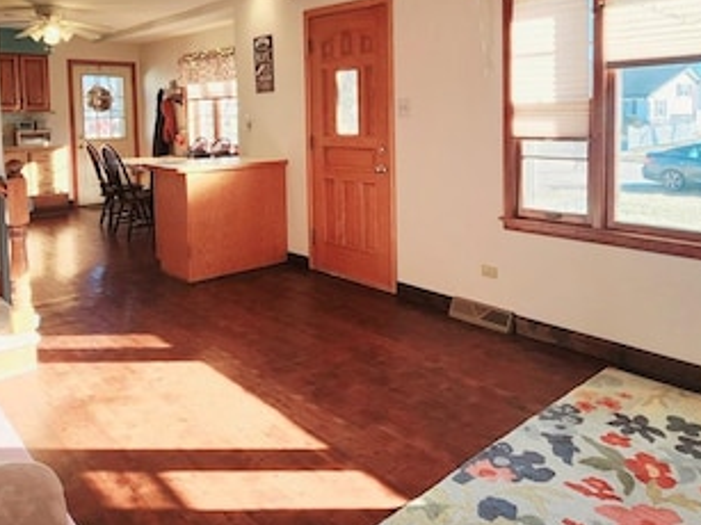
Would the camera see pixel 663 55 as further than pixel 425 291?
No

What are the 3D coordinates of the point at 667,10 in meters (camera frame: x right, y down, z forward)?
(1.48, -1.17, 2.60)

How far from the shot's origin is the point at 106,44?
27.0ft

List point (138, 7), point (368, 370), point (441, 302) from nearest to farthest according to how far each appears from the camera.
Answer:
1. point (368, 370)
2. point (441, 302)
3. point (138, 7)

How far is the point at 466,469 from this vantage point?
235 cm

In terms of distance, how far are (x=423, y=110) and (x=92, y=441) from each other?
249cm

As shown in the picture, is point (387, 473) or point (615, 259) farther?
point (615, 259)

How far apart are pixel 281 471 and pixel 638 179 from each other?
6.95ft

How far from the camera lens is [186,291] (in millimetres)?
4527

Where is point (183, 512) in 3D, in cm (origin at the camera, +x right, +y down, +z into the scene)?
(-53, 78, 222)

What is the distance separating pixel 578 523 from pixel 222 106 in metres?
6.56

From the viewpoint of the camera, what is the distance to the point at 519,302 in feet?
11.6

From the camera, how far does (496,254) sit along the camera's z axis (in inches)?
142

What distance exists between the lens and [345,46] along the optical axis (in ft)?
14.0

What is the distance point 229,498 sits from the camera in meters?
2.28

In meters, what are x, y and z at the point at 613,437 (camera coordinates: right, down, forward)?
(1.04, 0.66, 2.51)

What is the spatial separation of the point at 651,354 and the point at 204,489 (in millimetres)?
2094

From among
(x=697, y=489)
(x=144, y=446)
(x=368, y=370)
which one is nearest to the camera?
(x=697, y=489)

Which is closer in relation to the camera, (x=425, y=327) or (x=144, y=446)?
(x=144, y=446)

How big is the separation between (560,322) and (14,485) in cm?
270

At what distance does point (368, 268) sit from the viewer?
177 inches

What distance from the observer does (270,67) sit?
4950 millimetres

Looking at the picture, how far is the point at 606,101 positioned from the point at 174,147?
6076 mm
